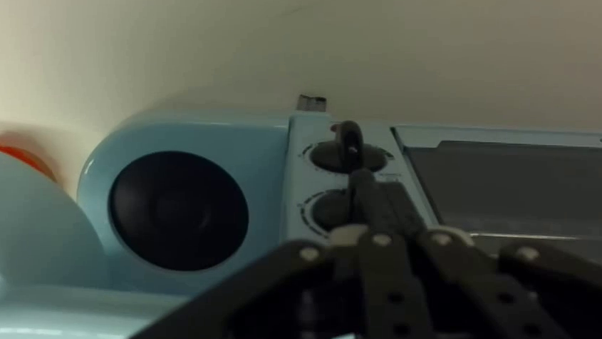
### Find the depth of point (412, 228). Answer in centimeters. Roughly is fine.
I'd say 14cm.

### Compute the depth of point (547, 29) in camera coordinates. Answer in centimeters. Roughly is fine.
32cm or so.

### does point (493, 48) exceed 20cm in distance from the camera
Yep.

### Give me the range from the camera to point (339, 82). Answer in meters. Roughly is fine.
Around 0.33m.

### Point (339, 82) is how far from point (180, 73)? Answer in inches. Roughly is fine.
Approximately 4in.

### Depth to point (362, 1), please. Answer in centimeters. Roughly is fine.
It's 31cm away.

